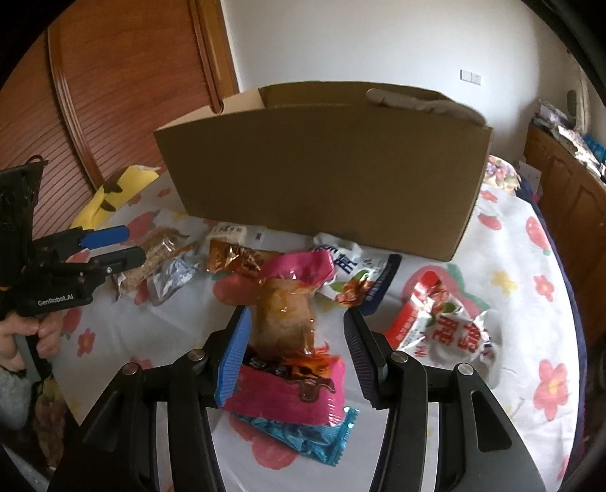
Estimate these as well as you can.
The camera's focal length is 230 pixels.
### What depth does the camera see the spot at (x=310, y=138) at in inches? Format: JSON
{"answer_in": 5.8}

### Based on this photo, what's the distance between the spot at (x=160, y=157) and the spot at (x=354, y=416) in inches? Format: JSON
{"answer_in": 38.9}

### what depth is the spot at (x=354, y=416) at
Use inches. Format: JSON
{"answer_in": 4.2}

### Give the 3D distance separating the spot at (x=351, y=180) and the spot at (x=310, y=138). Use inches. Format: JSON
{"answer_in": 1.7}

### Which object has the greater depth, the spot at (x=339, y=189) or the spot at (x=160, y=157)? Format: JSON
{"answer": "spot at (x=160, y=157)"}

